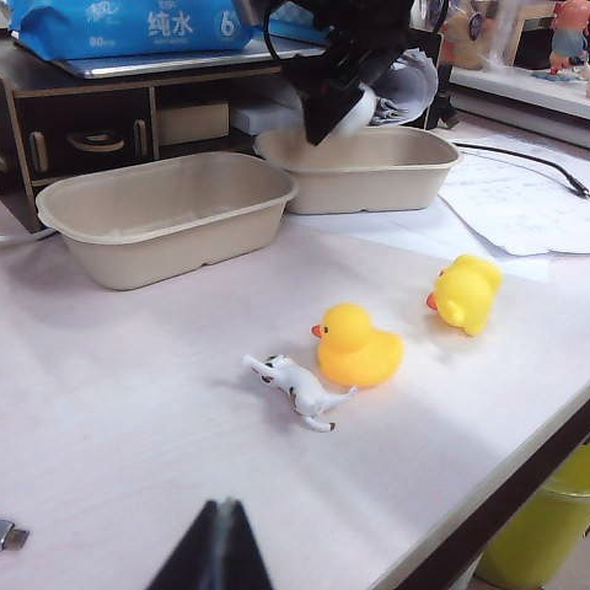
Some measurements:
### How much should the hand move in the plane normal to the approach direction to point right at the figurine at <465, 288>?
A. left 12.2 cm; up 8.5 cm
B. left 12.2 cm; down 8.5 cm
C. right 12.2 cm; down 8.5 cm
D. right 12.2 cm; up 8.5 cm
C. right 12.2 cm; down 8.5 cm

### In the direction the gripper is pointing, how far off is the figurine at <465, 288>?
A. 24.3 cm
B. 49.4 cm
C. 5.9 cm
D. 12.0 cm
A. 24.3 cm

